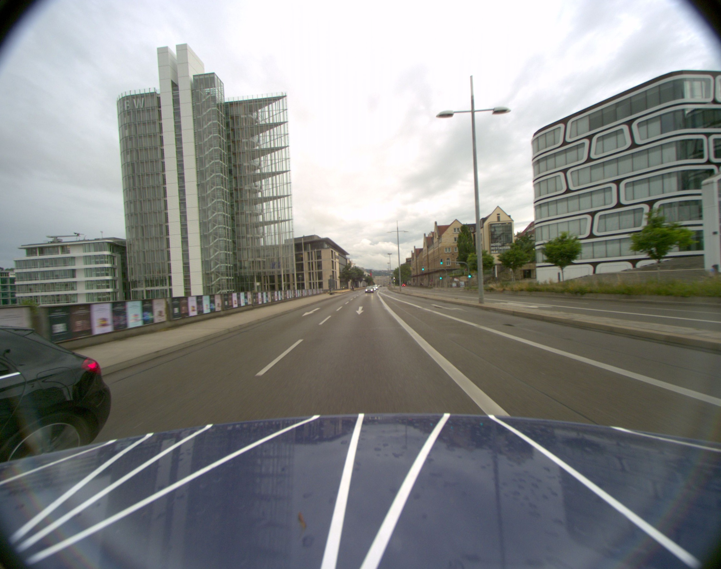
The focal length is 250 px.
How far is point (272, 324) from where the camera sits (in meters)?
11.6

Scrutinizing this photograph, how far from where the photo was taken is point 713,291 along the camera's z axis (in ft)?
45.3

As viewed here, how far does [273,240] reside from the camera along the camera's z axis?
79569 mm

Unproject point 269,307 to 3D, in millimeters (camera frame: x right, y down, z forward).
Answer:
(-7272, 1582, 19953)

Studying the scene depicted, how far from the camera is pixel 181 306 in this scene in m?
10.4

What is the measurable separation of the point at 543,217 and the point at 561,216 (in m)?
2.37

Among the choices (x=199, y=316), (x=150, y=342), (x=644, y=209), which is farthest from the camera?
(x=644, y=209)

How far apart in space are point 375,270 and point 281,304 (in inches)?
1967

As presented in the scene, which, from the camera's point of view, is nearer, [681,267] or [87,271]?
[681,267]

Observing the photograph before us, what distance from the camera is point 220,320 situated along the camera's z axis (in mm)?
12883

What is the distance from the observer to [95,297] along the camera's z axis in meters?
75.3

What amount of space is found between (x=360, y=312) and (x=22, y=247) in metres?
122

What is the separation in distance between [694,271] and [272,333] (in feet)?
129

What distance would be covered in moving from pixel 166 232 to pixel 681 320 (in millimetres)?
94581

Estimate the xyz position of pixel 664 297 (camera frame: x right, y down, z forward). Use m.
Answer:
(18.89, 0.63, 15.81)

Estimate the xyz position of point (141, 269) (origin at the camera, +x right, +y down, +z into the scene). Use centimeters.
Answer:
(-6461, -518, 7431)

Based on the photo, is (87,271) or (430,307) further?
(87,271)

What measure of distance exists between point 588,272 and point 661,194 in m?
11.3

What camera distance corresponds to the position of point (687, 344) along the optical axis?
5.66 metres

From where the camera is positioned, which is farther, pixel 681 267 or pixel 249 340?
pixel 681 267

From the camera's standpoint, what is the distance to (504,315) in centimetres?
1229

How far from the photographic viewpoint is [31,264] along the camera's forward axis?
77.1m

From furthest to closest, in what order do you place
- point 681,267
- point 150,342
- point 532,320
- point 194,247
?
point 194,247
point 681,267
point 532,320
point 150,342
